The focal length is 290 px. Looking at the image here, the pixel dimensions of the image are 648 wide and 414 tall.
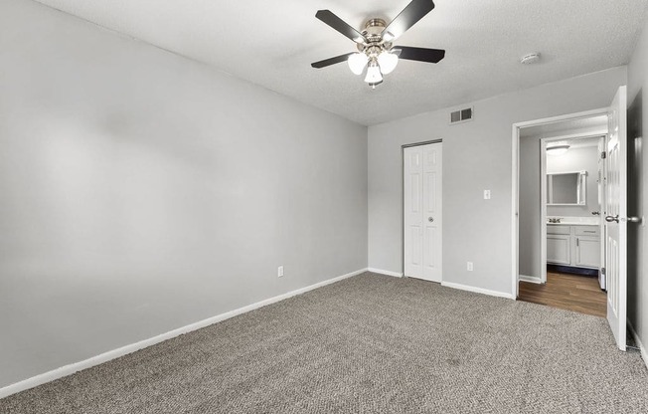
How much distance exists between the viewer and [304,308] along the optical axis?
10.6 ft

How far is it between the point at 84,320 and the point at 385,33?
2.88m

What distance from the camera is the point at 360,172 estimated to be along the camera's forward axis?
4.76 m

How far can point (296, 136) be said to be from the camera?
3703 mm

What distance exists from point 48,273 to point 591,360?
3852 millimetres

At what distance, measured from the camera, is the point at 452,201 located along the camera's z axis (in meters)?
4.00

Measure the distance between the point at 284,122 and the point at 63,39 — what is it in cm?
203

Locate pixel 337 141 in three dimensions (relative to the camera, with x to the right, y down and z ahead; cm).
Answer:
(20, -97, 432)

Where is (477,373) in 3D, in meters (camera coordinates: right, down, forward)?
(1.03, 1.12, 1.96)

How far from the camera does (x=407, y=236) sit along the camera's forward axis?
457 cm

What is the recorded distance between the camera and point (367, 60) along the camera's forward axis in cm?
208

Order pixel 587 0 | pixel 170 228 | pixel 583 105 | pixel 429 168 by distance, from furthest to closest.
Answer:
pixel 429 168
pixel 583 105
pixel 170 228
pixel 587 0

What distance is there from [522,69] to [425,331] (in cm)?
269

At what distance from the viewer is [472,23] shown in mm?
2123

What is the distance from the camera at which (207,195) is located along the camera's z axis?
2.81 metres

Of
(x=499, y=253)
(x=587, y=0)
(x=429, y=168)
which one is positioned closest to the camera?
(x=587, y=0)

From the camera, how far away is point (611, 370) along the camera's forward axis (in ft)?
6.50

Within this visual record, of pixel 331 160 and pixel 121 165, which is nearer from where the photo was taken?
pixel 121 165

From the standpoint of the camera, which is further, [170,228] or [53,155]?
[170,228]

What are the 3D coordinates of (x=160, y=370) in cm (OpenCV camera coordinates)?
(-115, 115, 205)

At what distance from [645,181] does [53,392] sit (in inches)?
167

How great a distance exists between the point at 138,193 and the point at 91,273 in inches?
26.2

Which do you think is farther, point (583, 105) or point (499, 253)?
point (499, 253)
